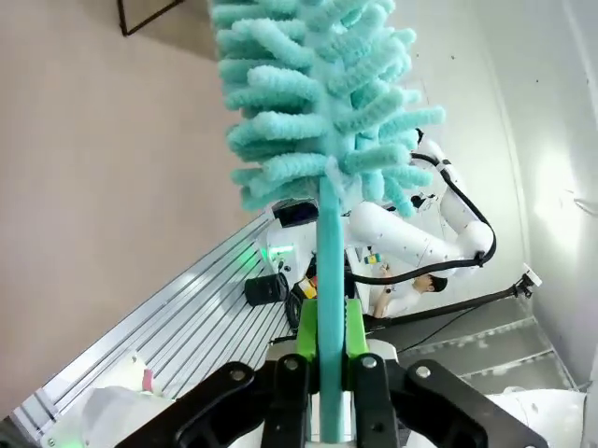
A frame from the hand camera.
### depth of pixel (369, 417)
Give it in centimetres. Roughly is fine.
~8 centimetres

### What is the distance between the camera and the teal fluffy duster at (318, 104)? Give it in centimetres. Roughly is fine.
~9 centimetres

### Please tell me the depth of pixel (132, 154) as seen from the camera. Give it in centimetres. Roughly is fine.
~42 centimetres

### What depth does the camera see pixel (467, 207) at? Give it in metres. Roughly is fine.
~0.99 metres

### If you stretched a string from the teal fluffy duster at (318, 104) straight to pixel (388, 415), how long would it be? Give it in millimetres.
~88 millimetres

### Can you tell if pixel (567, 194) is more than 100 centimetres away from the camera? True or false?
True

